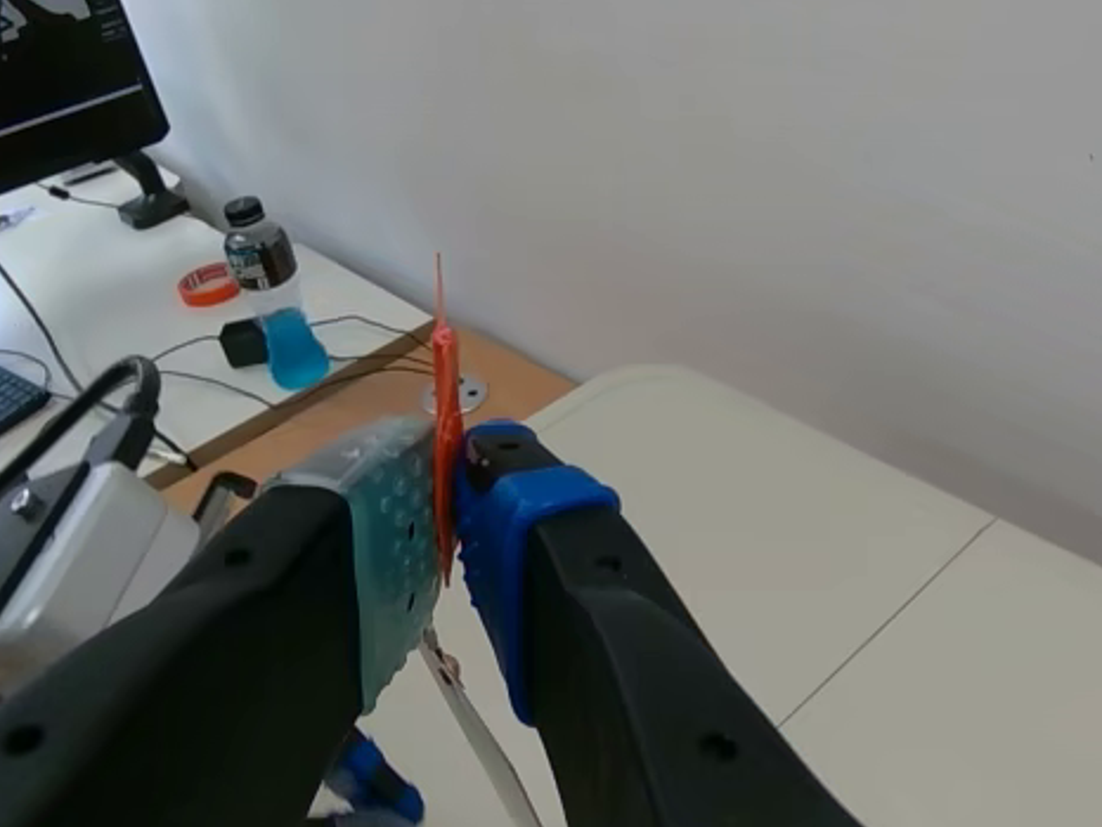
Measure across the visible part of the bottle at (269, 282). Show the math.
Physical span ≈ 22.5 cm
Endpoints: (242, 199), (304, 385)
Span in the image = √((304 - 242)² + (385 - 199)²) = 196 px
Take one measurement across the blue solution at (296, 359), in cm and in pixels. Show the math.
Physical span ≈ 9.1 cm
Endpoints: (274, 316), (309, 385)
Span in the image = √((309 - 274)² + (385 - 316)²) = 77 px
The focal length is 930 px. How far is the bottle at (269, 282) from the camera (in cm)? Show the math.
Depth = focal length × physical span / span in the image = 930 × 22.5 / 196 = 106.8 cm
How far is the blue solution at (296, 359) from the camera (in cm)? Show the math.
Depth = focal length × physical span / span in the image = 930 × 9.1 / 77 = 109.9 cm
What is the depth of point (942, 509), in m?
0.51
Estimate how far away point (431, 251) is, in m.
1.13
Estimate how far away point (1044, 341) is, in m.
0.57
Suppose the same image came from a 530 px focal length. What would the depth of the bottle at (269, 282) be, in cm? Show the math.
Depth = focal length × physical span / span in the image = 530 × 22.5 / 196 = 60.8 cm
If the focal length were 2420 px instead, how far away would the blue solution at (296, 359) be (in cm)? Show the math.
Depth = focal length × physical span / span in the image = 2420 × 9.1 / 77 = 286.0 cm
